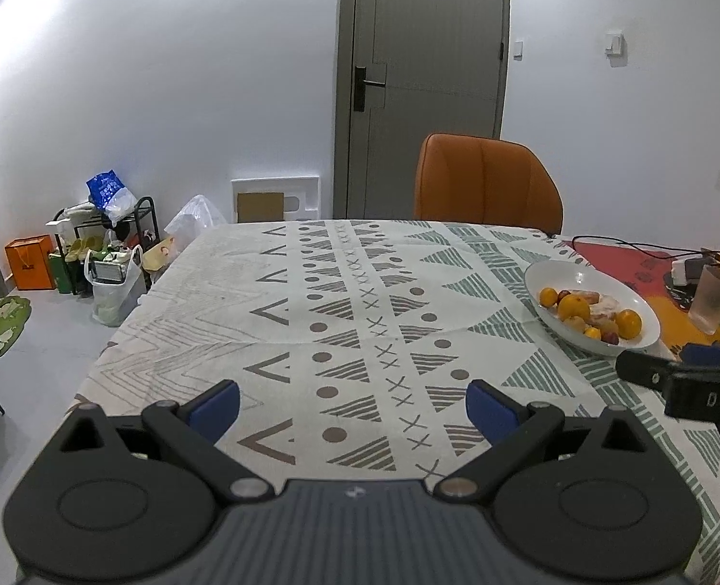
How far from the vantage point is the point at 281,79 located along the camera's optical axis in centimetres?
146.2

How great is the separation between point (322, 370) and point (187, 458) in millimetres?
258

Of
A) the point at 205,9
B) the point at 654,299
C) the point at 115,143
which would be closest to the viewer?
the point at 654,299

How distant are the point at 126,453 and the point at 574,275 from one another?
0.545 metres

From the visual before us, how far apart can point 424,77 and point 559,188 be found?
2.791ft

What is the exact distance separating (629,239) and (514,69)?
109.2 centimetres

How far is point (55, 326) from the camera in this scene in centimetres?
139.2

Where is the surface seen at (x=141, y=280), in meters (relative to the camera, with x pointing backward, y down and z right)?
(-1.511, -0.060, -1.066)

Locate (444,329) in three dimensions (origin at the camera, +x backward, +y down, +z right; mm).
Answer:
(-379, 40, 92)

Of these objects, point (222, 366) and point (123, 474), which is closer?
point (123, 474)

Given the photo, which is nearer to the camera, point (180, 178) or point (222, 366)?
point (222, 366)

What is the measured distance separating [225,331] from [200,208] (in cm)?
142.1

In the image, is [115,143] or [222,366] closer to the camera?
[222,366]

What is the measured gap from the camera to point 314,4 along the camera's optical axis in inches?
50.33

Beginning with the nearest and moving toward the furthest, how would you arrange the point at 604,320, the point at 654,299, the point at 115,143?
the point at 604,320 < the point at 654,299 < the point at 115,143

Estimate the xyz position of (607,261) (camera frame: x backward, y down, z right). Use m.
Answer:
(-0.601, -0.065, 0.507)

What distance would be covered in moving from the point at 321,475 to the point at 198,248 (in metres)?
0.436

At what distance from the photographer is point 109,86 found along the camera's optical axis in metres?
1.292

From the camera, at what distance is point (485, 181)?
2.999 ft

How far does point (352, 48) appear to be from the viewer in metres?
1.422

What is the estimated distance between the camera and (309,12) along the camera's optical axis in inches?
51.23

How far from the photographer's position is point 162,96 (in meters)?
1.395

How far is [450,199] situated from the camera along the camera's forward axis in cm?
85.9
